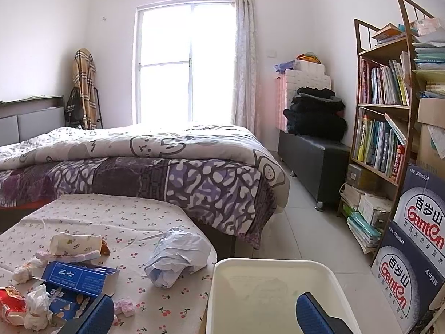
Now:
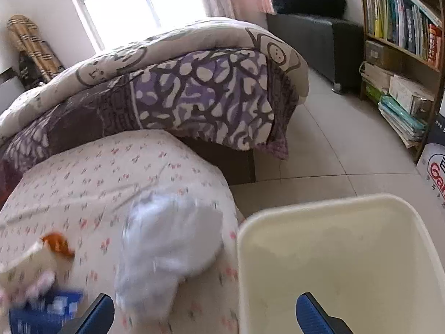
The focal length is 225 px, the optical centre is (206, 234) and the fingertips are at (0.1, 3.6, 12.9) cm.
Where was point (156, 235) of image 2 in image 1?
[180, 243]
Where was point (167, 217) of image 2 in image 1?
[186, 238]
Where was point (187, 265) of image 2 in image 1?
[191, 261]
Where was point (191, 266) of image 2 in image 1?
[192, 263]
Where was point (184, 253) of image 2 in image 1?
[190, 255]
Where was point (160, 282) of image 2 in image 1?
[177, 262]
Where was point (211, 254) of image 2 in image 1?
[201, 264]
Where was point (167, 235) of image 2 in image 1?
[184, 245]
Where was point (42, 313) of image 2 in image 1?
[86, 269]
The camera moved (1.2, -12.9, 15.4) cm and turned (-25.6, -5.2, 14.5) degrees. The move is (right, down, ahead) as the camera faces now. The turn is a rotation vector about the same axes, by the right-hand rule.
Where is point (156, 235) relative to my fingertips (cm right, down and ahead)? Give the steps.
Match in image 1: (180, 243)
Lens distortion: small
Corrected for the turn = (180, 243) rotated by (25.6, 5.2, -14.5) degrees = (189, 143)
Shift in y = 143 - 235 = -92 px
Pixels from centre = 143 - 234 = -91 px
Depth = (focal length * move down - pixels from centre * move ahead) / shift = (225 * (-12.9) - (-91) * 15.4) / (-92) = (-2902.5 - (-1401.4)) / (-92) = -1501.1 / (-92) = 16.3 cm
Right of the camera = (x - centre x) * depth / focal length = (156 - 206) * 16.3 / 225 = -3.6 cm
Down from the camera = (y - centre y) * depth / focal length = (235 - 234) * 16.3 / 225 = 0.1 cm
From the fingertips = (right, down, depth) - fingertips = (-3.6, 0.1, 16.3) - (0.1, 3.6, 12.9) = (-3.7, -3.5, 3.4) cm
If I closed now, would that point be between the fingertips? no
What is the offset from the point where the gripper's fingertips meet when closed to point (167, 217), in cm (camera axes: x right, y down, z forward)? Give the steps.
Match in image 1: (186, 238)
Lens distortion: small
Corrected for the turn = (186, 238) rotated by (25.6, 5.2, -14.5) degrees = (194, 135)
Shift in y = 135 - 217 = -82 px
Pixels from centre = 135 - 234 = -99 px
Depth = (focal length * move down - pixels from centre * move ahead) / shift = (225 * (-12.9) - (-99) * 15.4) / (-82) = (-2902.5 - (-1524.6)) / (-82) = -1377.9 / (-82) = 16.8 cm
Right of the camera = (x - centre x) * depth / focal length = (167 - 206) * 16.8 / 225 = -2.9 cm
Down from the camera = (y - centre y) * depth / focal length = (217 - 234) * 16.8 / 225 = -1.3 cm
From the fingertips = (right, down, depth) - fingertips = (-2.9, -1.3, 16.8) - (0.1, 3.6, 12.9) = (-3.0, -4.9, 3.9) cm
If I closed now, would that point be between the fingertips? no
